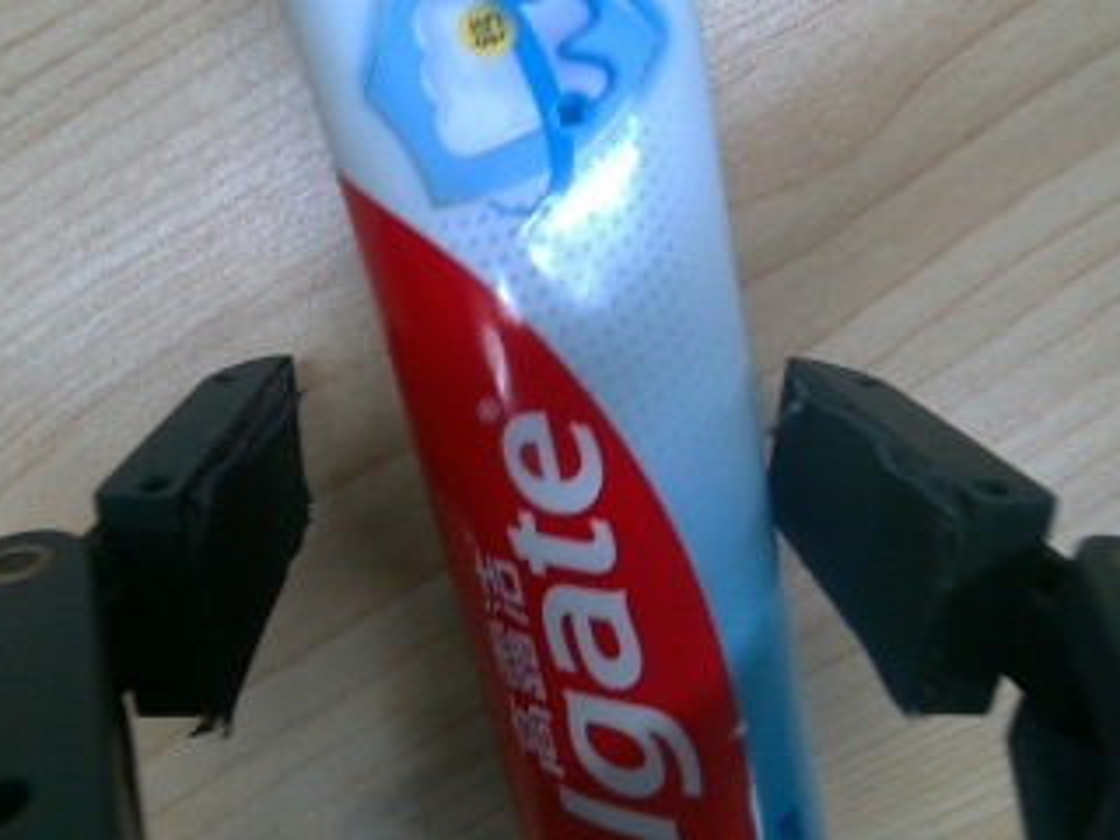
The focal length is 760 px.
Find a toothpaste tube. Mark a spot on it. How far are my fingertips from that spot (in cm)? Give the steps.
Where the fingertips would meet: pixel (557, 433), depth ~ 11.2 cm
Toothpaste tube: pixel (519, 110), depth ~ 7.0 cm
Forward = object depth - fingertip depth = 7.0 - 11.2 = -4.2 cm
Right of the fingertips ~ -0.7 cm
Down from the fingertips ~ -3.1 cm
Distance = sqrt(forward**2 + right**2 + down**2) = sqrt((-4.2)**2 + (-0.7)**2 + (-3.1)**2) = 5.3 cm
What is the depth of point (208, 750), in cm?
11.5
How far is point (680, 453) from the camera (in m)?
0.08
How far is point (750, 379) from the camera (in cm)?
7.7
